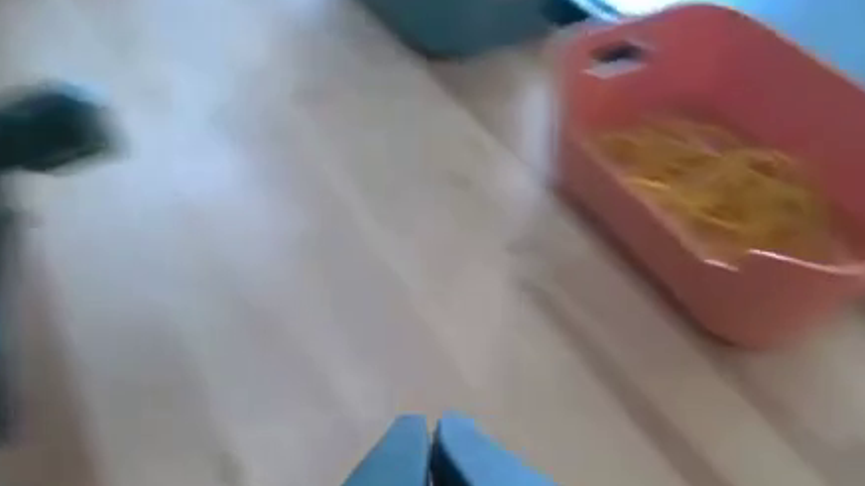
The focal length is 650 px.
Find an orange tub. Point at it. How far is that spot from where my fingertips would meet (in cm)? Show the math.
Where the fingertips would meet: at (438, 442), depth: about 10.9 cm
Orange tub: at (691, 62), depth: about 30.7 cm
Forward = object depth - fingertip depth = 30.7 - 10.9 = 19.8 cm
Right of the fingertips: about 14.1 cm
Down from the fingertips: about -14.8 cm
Total distance = sqrt(forward^2 + right^2 + down^2) = sqrt(19.8^2 + 14.1^2 + (-14.8)^2) = 28.5 cm
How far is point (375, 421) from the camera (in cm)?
23.5
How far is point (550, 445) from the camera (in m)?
0.230
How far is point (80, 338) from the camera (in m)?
0.255
